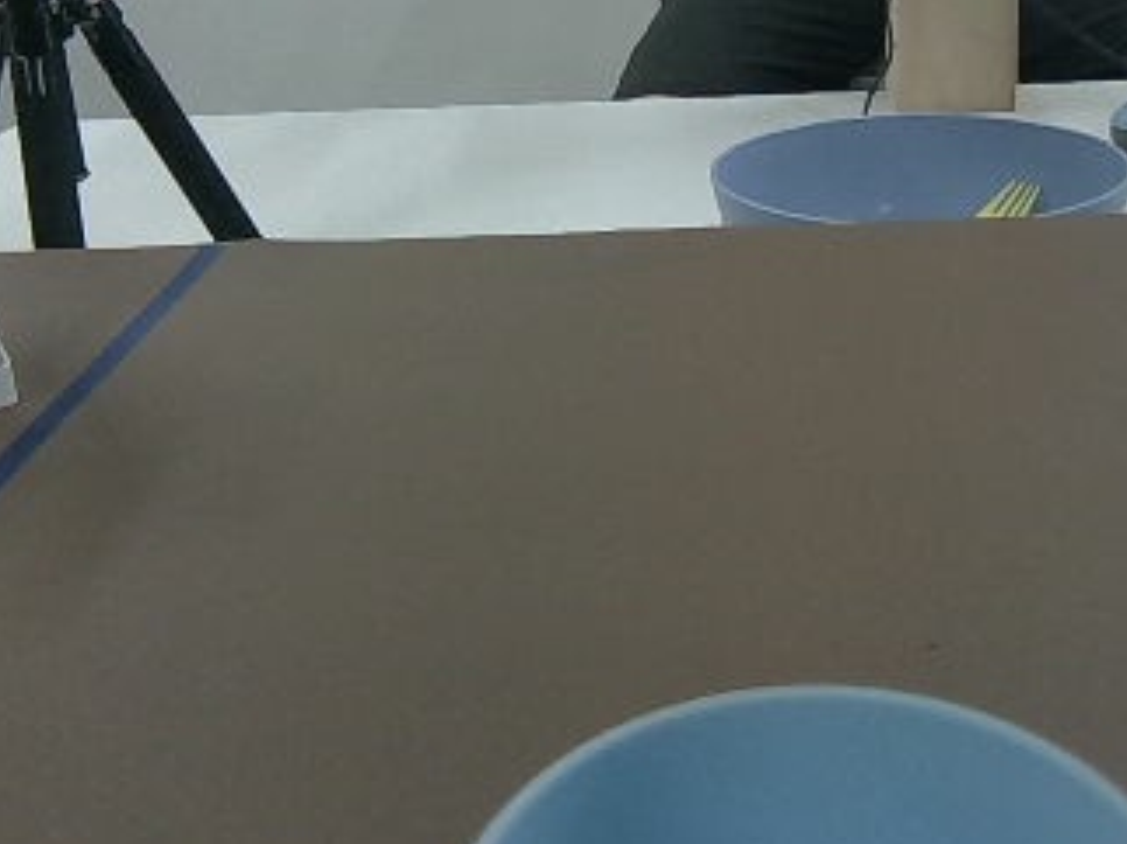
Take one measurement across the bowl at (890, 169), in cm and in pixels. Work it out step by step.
True size ≈ 19.7 cm
Opposite edges: (712, 174), (1124, 160)
Apparent size = √((1124 − 712)² + (174 − 160)²) = 412 px
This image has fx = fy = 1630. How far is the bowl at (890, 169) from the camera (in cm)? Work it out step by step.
Depth = focal length × true size / apparent size = 1630 × 19.7 / 412 = 77.9 cm
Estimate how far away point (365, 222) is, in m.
1.042
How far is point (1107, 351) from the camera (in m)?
0.528
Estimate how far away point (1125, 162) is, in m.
0.757
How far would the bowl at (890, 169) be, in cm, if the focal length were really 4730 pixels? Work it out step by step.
Depth = focal length × true size / apparent size = 4730 × 19.7 / 412 = 226.2 cm
